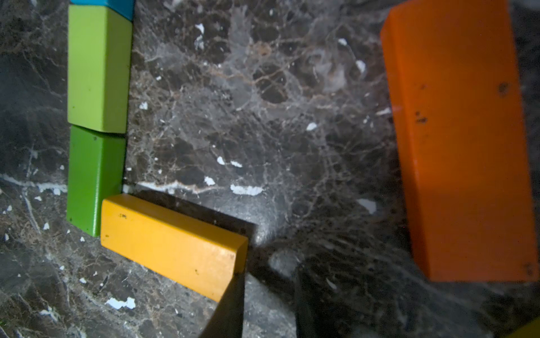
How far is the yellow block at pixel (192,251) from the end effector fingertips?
The gap is 4.1 centimeters.
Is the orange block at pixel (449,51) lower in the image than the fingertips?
No.
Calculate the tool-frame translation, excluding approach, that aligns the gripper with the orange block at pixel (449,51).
You'd move 5.6 centimeters to the right and 9.3 centimeters up.
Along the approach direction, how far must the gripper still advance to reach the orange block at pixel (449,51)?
I'd say 0.6 centimeters.
